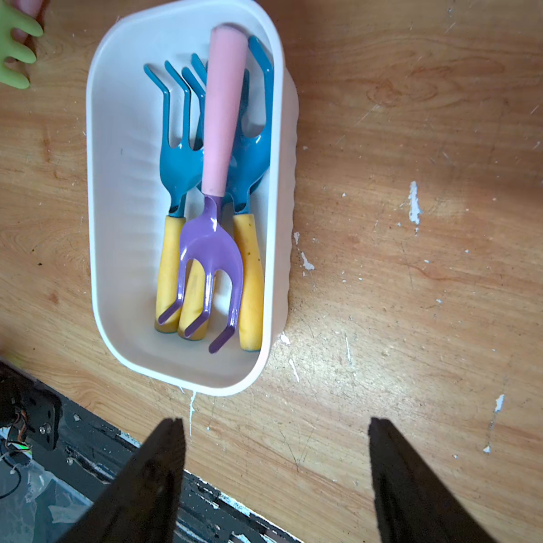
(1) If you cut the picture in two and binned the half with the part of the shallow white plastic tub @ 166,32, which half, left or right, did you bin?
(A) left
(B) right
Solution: A
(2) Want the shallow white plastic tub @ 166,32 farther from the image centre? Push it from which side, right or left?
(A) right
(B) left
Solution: A
